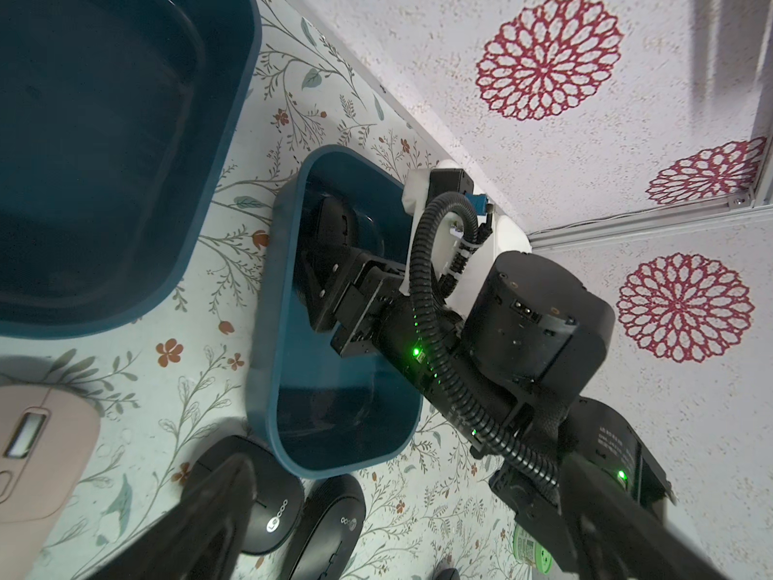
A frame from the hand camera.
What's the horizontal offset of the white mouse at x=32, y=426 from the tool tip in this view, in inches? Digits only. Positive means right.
-7.3
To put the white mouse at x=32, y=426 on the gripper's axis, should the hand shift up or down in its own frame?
down
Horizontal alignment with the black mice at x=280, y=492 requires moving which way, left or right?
left
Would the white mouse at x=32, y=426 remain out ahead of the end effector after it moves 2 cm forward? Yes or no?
yes
